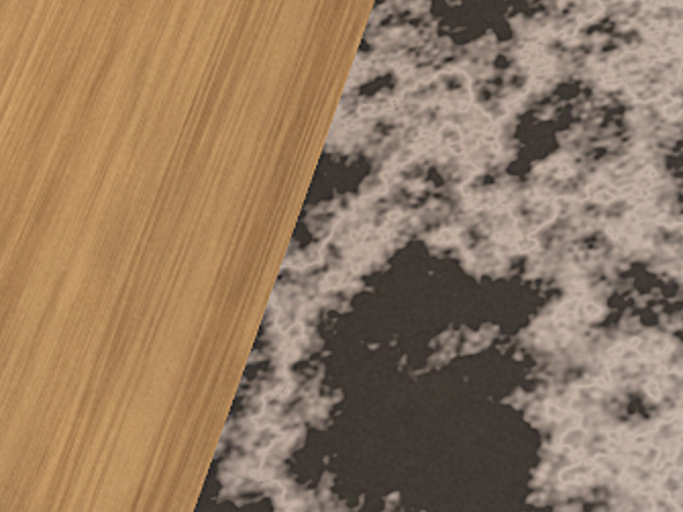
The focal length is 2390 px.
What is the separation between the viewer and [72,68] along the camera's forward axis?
51.8cm

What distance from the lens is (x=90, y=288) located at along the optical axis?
0.536 m

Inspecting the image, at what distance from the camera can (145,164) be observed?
55.7cm

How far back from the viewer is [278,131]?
24.81 inches

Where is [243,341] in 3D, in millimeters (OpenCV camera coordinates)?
(-25, 22, 621)

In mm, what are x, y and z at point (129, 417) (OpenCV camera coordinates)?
(-50, 38, 561)

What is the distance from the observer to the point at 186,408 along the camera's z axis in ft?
1.940

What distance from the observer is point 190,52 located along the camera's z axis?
57.4cm

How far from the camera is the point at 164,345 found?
57.6cm

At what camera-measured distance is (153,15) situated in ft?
1.816

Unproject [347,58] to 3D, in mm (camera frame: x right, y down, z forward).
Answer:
(2, -56, 673)

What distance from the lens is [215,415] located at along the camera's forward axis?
608 mm
